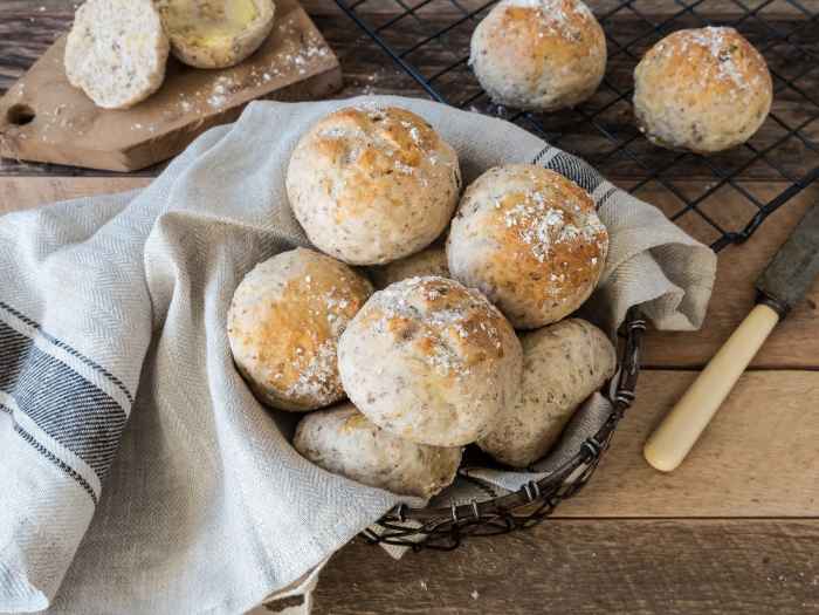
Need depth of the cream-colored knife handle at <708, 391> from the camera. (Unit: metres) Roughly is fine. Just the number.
0.65

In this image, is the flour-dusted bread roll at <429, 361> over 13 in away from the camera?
Yes

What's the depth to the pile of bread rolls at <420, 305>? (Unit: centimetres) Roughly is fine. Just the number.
55

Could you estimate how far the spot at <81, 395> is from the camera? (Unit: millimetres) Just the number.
587

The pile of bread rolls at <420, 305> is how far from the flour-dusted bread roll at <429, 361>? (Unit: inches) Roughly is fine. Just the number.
1

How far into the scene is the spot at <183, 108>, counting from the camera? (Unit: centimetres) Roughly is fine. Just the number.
76

